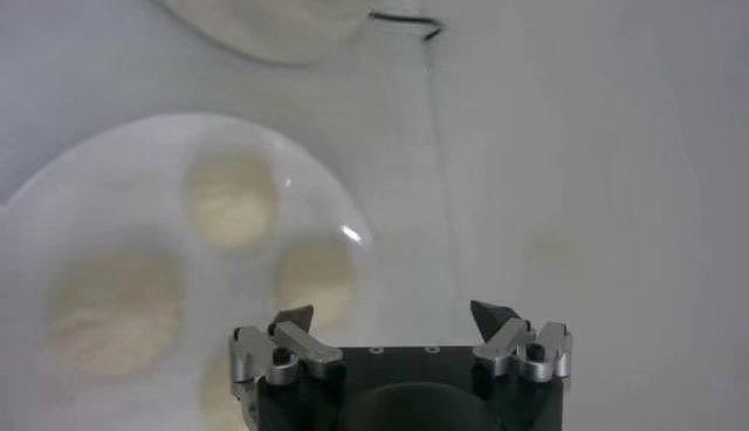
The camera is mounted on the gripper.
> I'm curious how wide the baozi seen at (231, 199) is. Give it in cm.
7.5 cm
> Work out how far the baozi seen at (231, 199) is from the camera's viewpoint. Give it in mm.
340 mm
